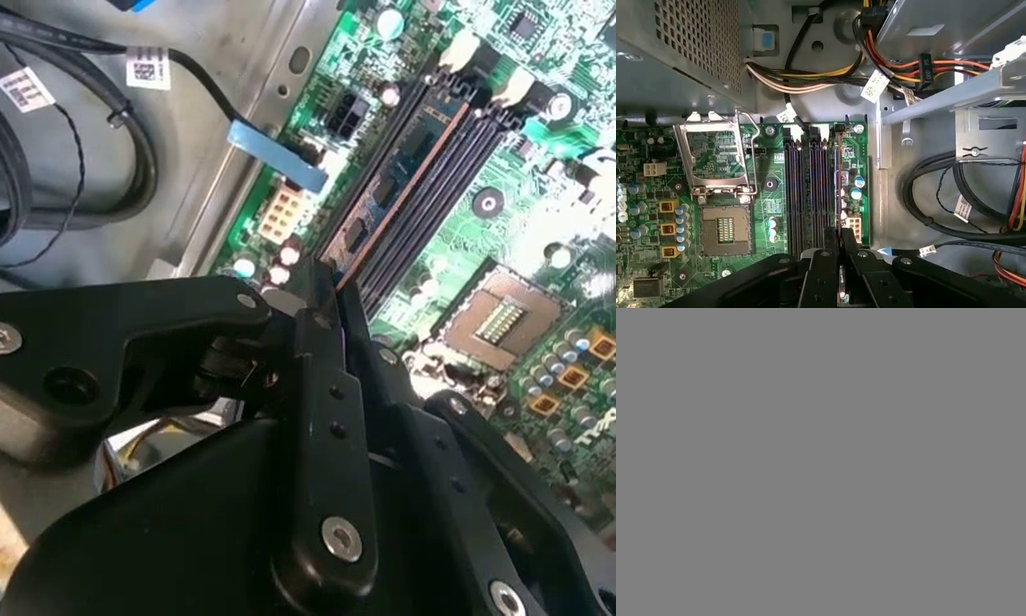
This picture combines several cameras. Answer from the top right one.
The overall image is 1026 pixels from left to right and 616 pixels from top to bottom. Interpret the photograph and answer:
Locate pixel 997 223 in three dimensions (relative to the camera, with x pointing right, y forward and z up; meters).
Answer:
(0.156, 0.222, -0.058)

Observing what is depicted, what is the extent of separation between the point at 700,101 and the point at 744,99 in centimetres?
3.8

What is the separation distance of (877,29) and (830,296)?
0.150 metres

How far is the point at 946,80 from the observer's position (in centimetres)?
21.2

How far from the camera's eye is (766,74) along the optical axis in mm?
194

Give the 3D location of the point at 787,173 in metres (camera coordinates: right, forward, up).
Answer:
(-0.027, 0.203, -0.013)

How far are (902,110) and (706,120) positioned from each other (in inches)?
5.28

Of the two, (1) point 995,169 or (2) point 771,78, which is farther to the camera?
(1) point 995,169

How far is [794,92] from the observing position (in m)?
0.204

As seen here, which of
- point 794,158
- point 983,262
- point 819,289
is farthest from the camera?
point 983,262

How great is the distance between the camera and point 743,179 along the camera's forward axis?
0.200 m

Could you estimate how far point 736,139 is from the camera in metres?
0.187

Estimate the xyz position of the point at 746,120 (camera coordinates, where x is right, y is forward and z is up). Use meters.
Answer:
(-0.061, 0.208, 0.030)

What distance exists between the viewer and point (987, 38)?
0.538 feet

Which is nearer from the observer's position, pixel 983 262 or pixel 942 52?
pixel 942 52

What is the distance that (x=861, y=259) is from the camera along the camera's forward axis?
0.364 ft

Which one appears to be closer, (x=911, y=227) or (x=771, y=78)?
(x=771, y=78)

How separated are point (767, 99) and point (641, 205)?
0.442 feet

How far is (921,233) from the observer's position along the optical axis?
0.226 metres

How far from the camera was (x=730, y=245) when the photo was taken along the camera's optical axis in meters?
0.207

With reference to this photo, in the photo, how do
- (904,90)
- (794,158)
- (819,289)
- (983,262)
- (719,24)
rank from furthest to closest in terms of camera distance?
(983,262) → (794,158) → (904,90) → (719,24) → (819,289)

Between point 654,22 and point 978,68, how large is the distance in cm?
20.7

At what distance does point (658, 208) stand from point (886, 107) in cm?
20.6
